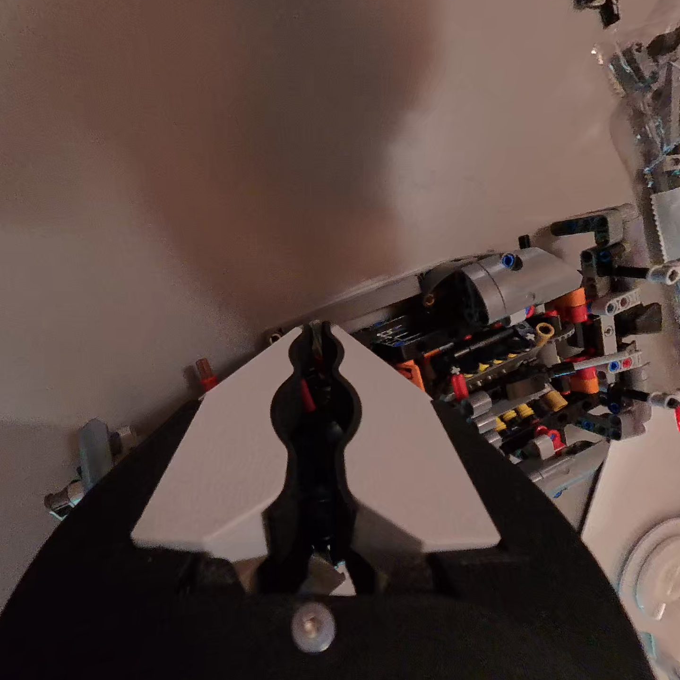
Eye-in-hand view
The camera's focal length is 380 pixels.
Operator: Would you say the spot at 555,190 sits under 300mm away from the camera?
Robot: yes
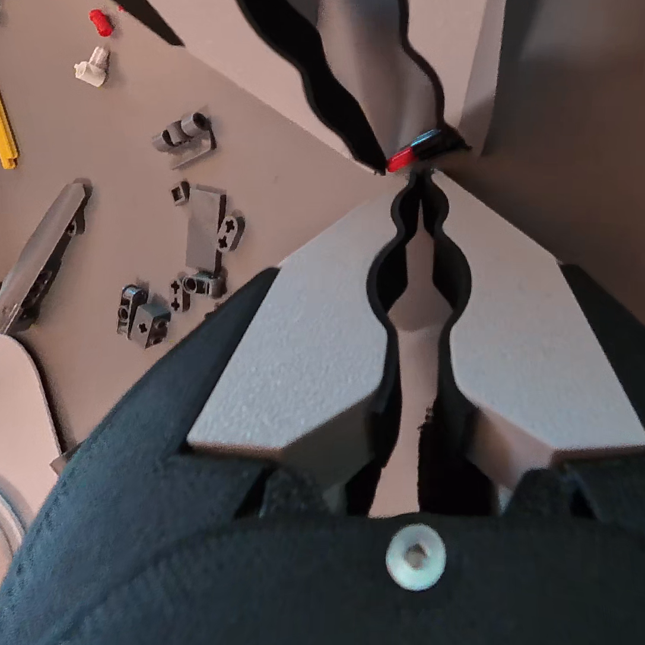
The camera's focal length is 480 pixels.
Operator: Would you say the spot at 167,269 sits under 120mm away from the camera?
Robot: no
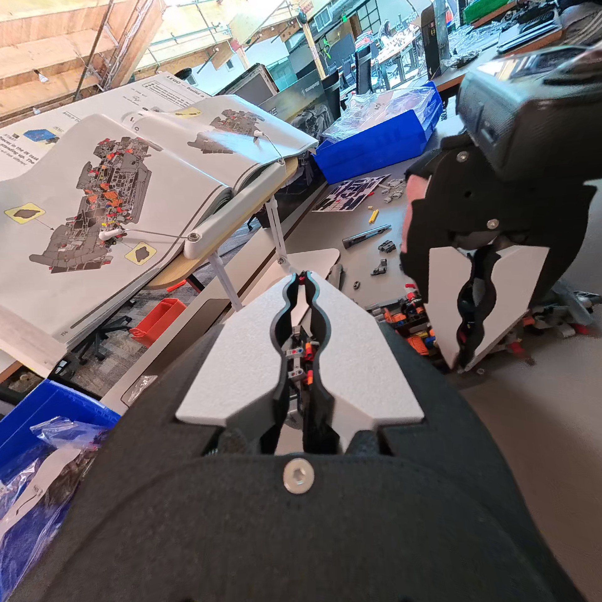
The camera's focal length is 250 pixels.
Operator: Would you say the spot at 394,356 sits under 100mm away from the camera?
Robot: yes
